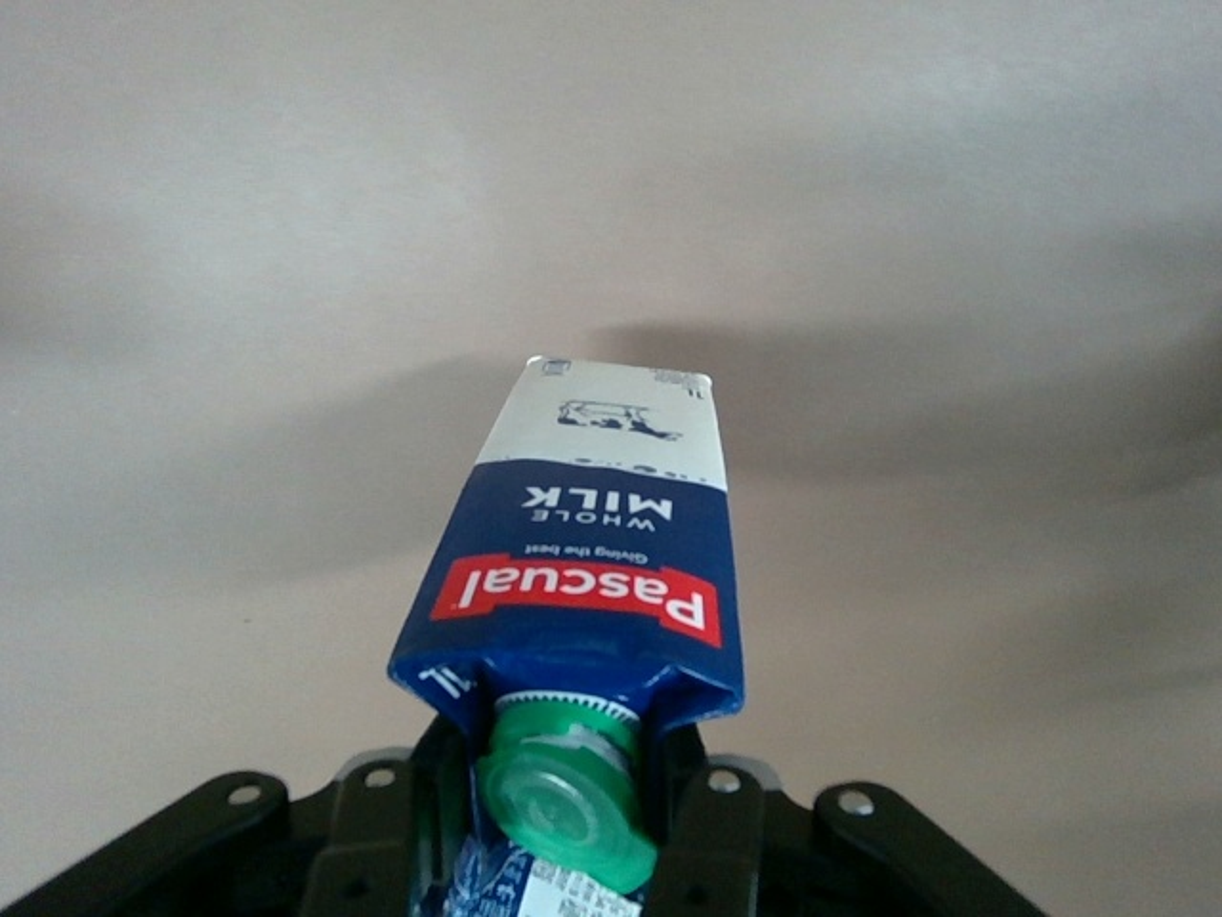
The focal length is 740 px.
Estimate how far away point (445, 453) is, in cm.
40.1
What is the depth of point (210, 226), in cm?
35.6
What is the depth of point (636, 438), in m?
0.21
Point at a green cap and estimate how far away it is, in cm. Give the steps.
Location: (558, 791)
Opposite edges: (489, 747), (641, 815)
Span in pixels = √((641 - 489)² + (815 - 747)²) = 167 px
True span ≈ 2.9 cm
Depth = focal length × true span / span in pixels = 740 × 2.9 / 167 = 12.9 cm
